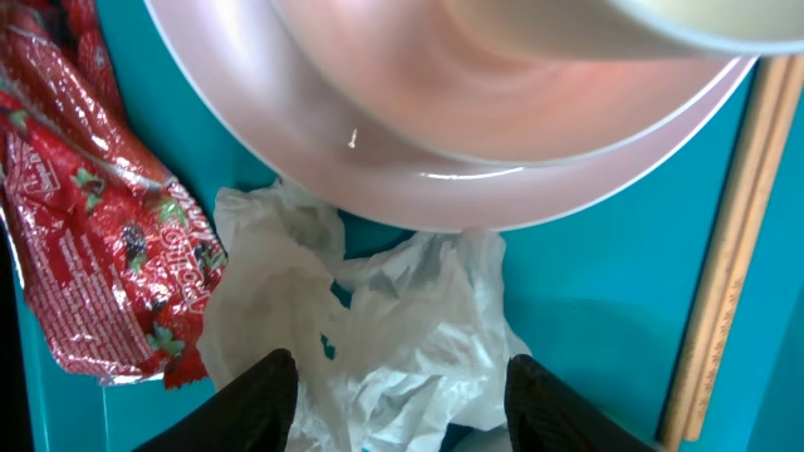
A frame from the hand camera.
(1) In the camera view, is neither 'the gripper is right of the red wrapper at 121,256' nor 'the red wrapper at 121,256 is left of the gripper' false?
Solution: Yes.
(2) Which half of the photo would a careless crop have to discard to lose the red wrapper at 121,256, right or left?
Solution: Left.
